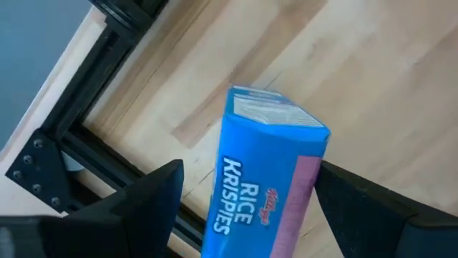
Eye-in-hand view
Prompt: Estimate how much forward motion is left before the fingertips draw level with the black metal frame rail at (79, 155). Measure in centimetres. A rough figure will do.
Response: 9

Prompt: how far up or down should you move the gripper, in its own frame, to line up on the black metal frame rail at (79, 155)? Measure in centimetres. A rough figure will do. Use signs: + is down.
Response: 4

